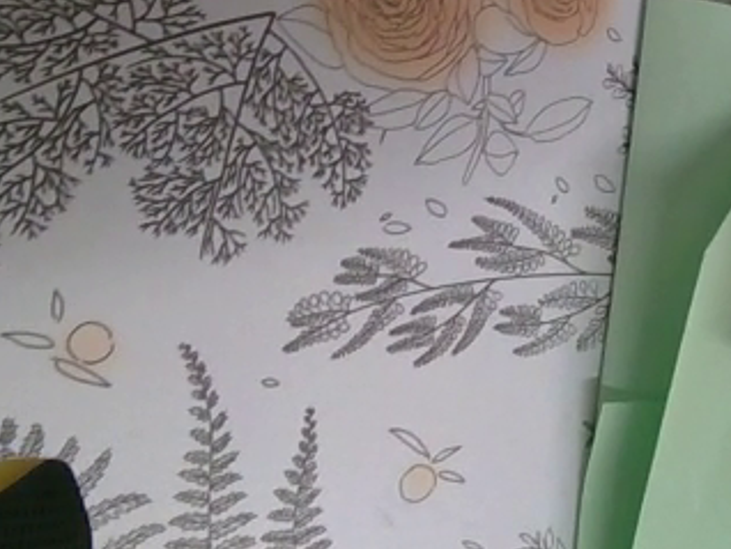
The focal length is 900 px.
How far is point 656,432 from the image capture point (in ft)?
0.727

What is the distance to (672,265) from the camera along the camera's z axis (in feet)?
0.714

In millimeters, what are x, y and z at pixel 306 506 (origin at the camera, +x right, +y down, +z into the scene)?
(-11, 45, 184)

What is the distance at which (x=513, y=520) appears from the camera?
0.208 metres

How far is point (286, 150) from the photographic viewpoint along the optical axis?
0.576 ft

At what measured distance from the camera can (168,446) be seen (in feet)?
0.562

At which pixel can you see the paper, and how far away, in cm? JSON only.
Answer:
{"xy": [713, 308], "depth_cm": 21.4}

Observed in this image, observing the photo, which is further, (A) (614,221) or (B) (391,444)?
(A) (614,221)

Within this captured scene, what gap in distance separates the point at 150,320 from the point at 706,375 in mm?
131

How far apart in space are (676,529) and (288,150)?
13.2 centimetres

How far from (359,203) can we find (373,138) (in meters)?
0.014

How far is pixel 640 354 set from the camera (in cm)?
21.5

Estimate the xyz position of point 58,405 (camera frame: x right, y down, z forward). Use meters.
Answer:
(-0.051, 0.021, 0.162)

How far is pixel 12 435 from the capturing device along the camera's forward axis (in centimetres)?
16.0

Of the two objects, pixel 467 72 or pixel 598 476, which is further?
pixel 598 476

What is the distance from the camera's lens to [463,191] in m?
0.194

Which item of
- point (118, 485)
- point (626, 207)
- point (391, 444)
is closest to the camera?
point (118, 485)

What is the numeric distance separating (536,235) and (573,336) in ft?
0.088
